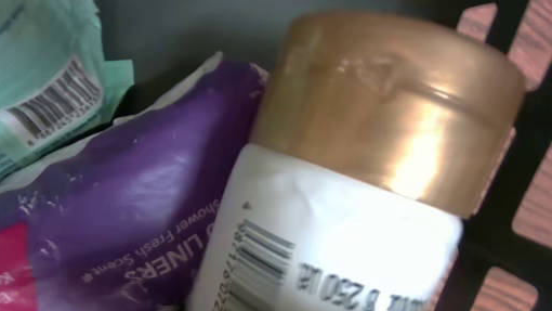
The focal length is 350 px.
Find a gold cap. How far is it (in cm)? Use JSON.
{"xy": [393, 98], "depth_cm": 5.7}
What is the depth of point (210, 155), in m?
0.084
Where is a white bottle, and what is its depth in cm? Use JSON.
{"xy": [367, 162], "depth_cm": 5.9}
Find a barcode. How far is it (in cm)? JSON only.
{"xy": [263, 254], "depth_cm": 6.3}
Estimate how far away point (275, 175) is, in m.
0.064
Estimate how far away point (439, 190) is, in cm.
6.1
